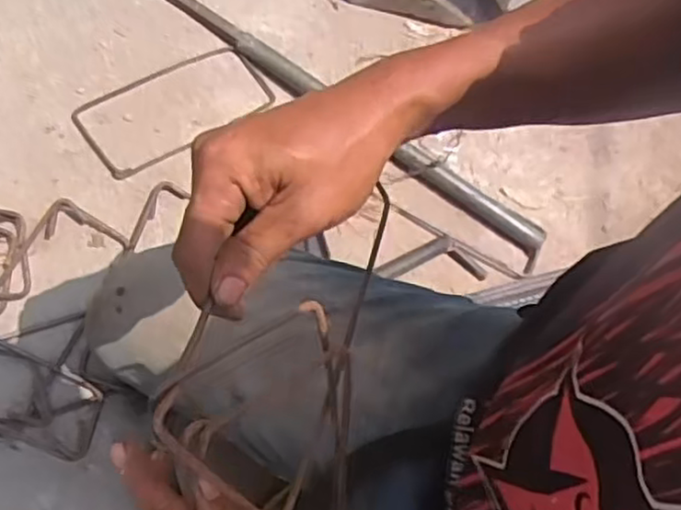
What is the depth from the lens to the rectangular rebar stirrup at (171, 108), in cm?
85.2
